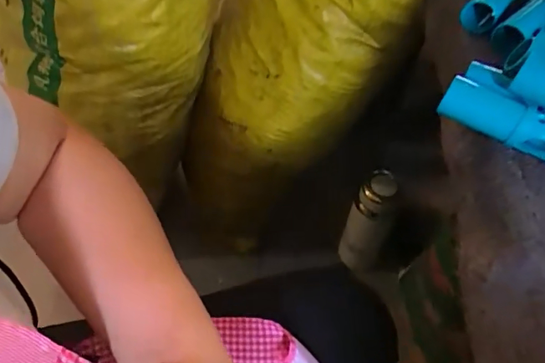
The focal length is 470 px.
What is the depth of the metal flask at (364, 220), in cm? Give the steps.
Edges: (387, 170), (354, 270)
Actual size: about 19.0 cm
Size in the image = sqrt((387 - 354)^2 + (270 - 170)^2) = 105 px
Depth = focal length * actual size / size in the image = 470 * 19.0 / 105 = 85.0 cm
